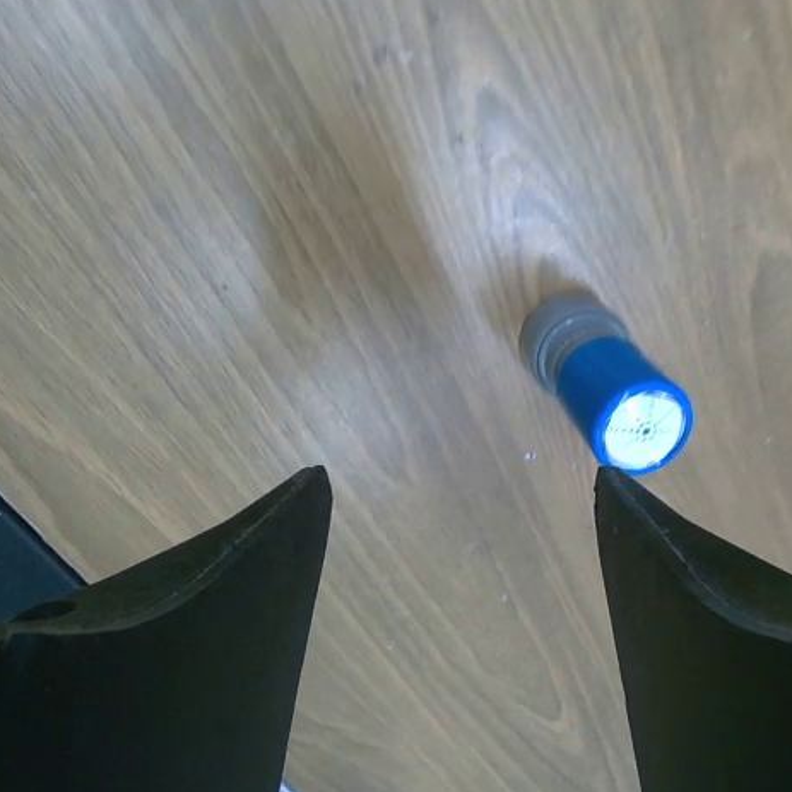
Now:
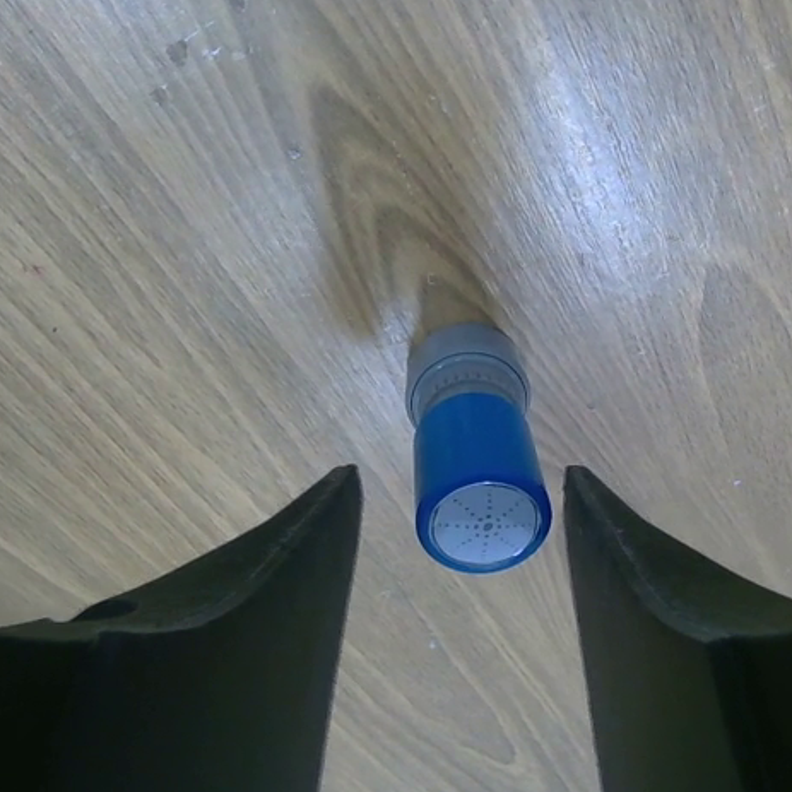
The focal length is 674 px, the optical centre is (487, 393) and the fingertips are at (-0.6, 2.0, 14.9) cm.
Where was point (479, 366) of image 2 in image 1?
[598, 322]
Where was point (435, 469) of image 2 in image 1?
[592, 393]
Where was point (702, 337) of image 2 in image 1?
[752, 312]
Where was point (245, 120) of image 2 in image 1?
[423, 112]
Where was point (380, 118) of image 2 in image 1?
[530, 119]
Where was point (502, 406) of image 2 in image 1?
[626, 345]
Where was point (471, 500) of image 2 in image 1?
[637, 408]
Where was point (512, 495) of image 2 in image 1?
[666, 403]
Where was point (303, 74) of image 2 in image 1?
[475, 78]
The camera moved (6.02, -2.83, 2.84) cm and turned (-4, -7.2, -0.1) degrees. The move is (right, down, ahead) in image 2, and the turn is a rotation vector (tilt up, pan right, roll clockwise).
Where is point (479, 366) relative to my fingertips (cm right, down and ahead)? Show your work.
In image 1: (598, 322)
Lens distortion: small
Without the rotation = (598, 322) rotated by (4, 7.2, 0.1) degrees = (689, 271)
Parallax in x = 689 - 479 = 210 px
Pixels from centre = 689 - 487 = 202 px
Depth = (focal length × move right - pixels from centre × move ahead) / parallax = (674 × 6.02 - 202 × 2.84) / 210 = (4057.48 - 573.68) / 210 = 3483.8 / 210 = 16.6 cm
Right of the camera = (x - centre x) × depth / focal length = (479 - 487) × 16.6 / 674 = -0.2 cm
Down from the camera = (y - centre y) × depth / focal length = (366 - 393) × 16.6 / 674 = -0.7 cm
From the fingertips = (right, down, depth) - fingertips = (-0.2, -0.7, 16.6) - (-0.6, 2.0, 14.9) = (0.4, -2.7, 1.7) cm
Would the fingertips close on that exact spot? no
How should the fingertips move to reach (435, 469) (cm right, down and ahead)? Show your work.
In image 1: (592, 393)
Lens distortion: small
Without the rotation = (592, 393) rotated by (4, 7.2, 0.1) degrees = (681, 345)
Parallax in x = 681 - 435 = 246 px
Pixels from centre = 681 - 487 = 194 px
Depth = (focal length × move right - pixels from centre × move ahead) / parallax = (674 × 6.02 - 194 × 2.84) / 246 = (4057.48 - 550.96) / 246 = 3506.52 / 246 = 14.3 cm
Right of the camera = (x - centre x) × depth / focal length = (435 - 487) × 14.3 / 674 = -1.1 cm
Down from the camera = (y - centre y) × depth / focal length = (469 - 393) × 14.3 / 674 = 1.6 cm
From the fingertips = (right, down, depth) - fingertips = (-1.1, 1.6, 14.3) - (-0.6, 2.0, 14.9) = (-0.5, -0.4, -0.6) cm
Would the fingertips close on that exact spot? yes
